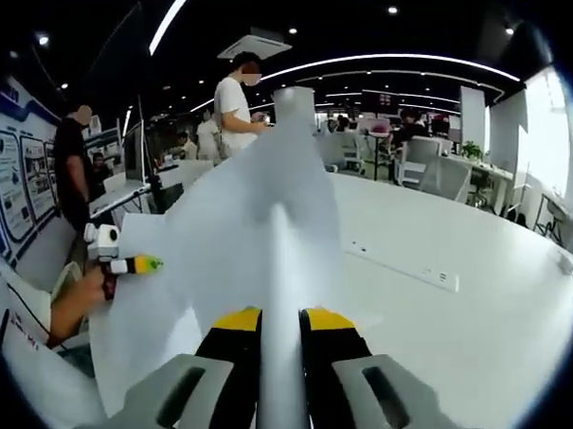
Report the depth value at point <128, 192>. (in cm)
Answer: 55.7 centimetres
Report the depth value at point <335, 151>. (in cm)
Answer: 330.3 centimetres
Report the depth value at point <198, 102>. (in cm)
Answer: 516.3 centimetres
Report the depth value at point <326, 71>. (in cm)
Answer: 455.3 centimetres
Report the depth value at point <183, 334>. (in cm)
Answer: 16.1 centimetres
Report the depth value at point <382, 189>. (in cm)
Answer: 80.3 centimetres
